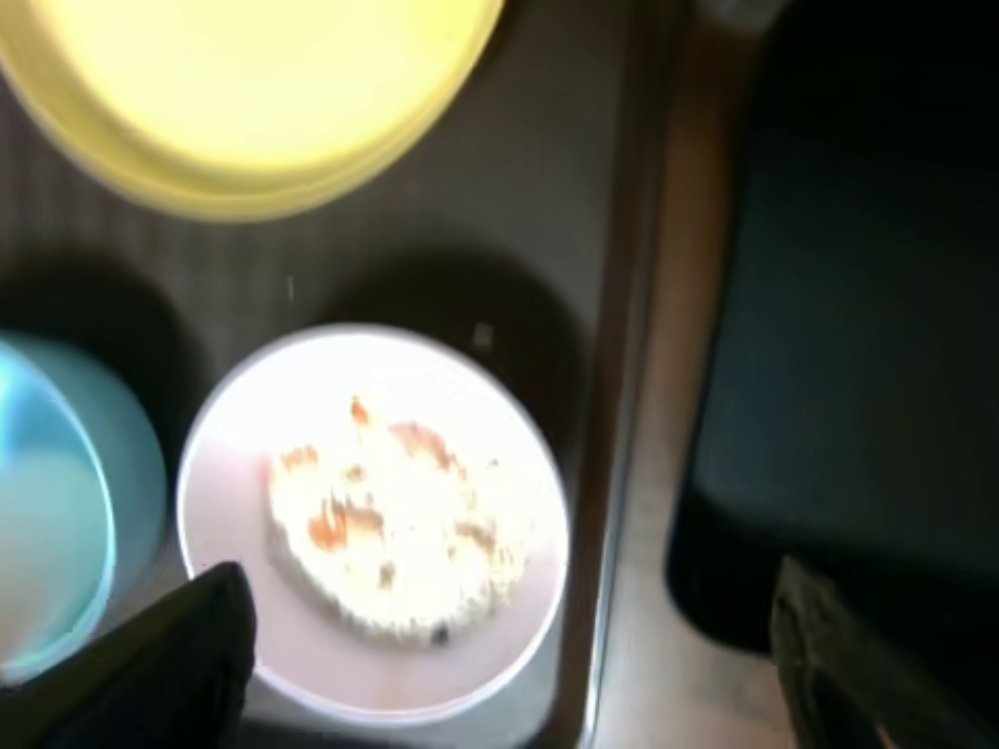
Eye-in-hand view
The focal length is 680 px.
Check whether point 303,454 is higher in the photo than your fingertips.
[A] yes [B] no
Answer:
A
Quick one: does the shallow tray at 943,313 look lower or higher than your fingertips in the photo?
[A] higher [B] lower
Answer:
A
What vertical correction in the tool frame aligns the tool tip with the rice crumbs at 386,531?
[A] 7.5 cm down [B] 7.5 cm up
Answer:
A
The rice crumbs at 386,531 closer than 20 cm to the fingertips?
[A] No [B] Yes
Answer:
B
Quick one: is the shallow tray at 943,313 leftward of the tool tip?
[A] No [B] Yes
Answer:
A
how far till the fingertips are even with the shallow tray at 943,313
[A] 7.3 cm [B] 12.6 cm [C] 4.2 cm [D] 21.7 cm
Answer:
B
